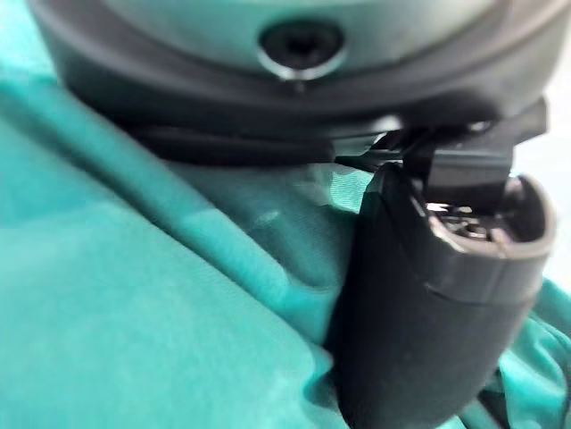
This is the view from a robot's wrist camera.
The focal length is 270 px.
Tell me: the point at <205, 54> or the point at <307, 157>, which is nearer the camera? point at <205, 54>
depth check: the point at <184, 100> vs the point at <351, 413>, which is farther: point at <351, 413>
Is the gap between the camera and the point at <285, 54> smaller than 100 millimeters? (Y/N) Y.
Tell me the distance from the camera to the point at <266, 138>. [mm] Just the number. 62
